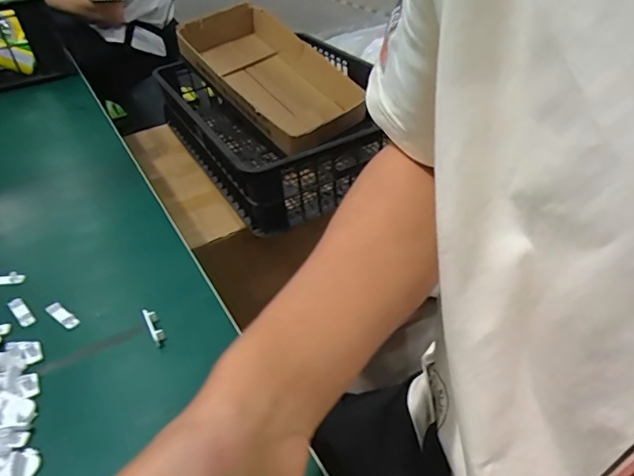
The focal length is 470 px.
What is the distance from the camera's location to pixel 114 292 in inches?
16.06

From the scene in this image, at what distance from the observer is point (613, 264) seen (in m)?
0.17

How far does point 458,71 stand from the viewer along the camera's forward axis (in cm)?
19.7

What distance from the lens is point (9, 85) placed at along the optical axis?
833mm

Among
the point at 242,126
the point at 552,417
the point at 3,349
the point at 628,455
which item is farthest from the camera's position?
the point at 242,126

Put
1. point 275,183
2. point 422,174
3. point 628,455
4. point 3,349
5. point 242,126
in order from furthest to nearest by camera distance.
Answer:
1. point 242,126
2. point 275,183
3. point 3,349
4. point 422,174
5. point 628,455

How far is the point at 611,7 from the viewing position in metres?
0.15

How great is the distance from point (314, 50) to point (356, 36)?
0.35 meters

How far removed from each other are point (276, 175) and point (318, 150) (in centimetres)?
9.6

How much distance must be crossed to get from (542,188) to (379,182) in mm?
141

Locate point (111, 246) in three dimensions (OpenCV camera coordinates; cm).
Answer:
(-20.0, 0.8, 46.6)

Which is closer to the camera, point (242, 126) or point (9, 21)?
point (9, 21)

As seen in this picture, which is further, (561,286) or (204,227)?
(204,227)

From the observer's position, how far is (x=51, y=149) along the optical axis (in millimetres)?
629

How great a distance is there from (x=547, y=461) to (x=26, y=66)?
0.95 metres

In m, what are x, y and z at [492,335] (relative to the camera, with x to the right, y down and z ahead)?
(0.084, 0.047, 0.226)

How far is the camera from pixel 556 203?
0.19m

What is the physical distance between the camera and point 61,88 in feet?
2.67

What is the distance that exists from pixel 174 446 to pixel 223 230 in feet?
2.20

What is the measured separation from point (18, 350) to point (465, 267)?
32.9cm

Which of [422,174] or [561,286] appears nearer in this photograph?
[561,286]

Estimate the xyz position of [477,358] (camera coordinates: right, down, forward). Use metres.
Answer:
(0.079, 0.059, 0.231)

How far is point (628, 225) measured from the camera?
164 mm
